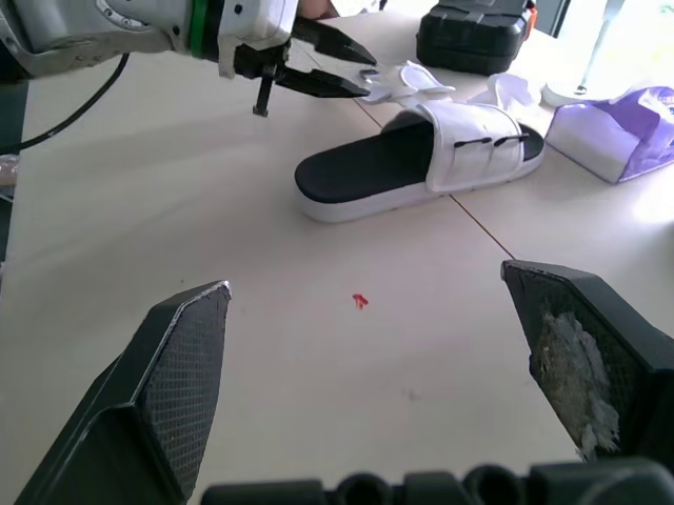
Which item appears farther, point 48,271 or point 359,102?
point 359,102

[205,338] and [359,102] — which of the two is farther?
[359,102]

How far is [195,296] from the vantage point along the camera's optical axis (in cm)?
8.4

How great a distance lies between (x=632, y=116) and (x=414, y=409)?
0.353 metres

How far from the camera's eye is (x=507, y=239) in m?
0.361

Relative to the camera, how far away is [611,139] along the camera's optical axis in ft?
1.318

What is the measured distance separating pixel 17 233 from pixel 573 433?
410mm

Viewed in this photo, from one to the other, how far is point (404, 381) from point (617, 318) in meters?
0.222

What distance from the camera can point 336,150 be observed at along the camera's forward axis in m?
0.400

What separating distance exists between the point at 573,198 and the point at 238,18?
1.118 feet

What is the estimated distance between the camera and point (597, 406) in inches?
2.66

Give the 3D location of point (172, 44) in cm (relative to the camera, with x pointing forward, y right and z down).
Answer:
(29.6, -12.0, -15.2)

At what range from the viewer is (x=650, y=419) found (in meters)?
0.060

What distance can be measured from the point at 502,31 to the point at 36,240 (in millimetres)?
590

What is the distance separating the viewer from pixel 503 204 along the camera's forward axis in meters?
0.391

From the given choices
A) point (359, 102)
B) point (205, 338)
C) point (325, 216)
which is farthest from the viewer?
point (359, 102)

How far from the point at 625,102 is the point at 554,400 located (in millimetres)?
430

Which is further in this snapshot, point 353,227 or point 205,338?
point 353,227

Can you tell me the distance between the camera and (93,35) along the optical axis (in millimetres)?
272

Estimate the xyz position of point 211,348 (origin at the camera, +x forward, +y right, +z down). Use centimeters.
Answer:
(9.0, -2.8, 2.1)

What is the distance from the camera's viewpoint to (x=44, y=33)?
265mm

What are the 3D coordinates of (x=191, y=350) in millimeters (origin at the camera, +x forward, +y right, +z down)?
(78, -28, 18)

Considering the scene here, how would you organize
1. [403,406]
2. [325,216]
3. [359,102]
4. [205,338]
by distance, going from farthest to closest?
1. [359,102]
2. [325,216]
3. [403,406]
4. [205,338]
